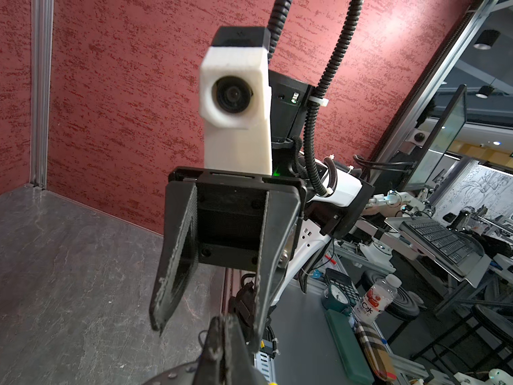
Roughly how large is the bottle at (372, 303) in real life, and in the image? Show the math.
Real size: about 17.8 cm
Opposite edges: (359, 318), (397, 277)
Size in pixels = sqrt((397 - 359)^2 + (318 - 277)^2) = 56 px
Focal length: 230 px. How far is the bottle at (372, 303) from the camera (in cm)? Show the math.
Depth = focal length * real size / size in pixels = 230 * 17.8 / 56 = 73.1 cm
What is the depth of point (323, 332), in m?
0.70
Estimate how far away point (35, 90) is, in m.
0.67
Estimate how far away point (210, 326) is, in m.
0.09
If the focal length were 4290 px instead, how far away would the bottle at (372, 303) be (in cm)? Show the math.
Depth = focal length * real size / size in pixels = 4290 * 17.8 / 56 = 1363.6 cm
